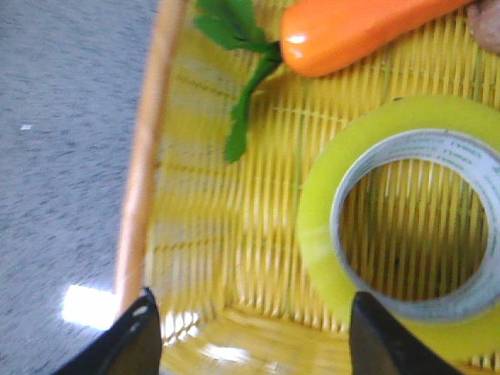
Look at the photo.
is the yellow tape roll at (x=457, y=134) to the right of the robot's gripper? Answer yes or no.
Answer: Yes
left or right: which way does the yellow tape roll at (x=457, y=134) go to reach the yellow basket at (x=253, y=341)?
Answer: Left
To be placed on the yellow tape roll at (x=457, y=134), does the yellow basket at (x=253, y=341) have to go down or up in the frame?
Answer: Up
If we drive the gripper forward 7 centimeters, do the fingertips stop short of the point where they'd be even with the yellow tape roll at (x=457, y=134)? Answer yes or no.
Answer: Yes
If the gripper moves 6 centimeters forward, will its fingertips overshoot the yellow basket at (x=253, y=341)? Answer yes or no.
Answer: No
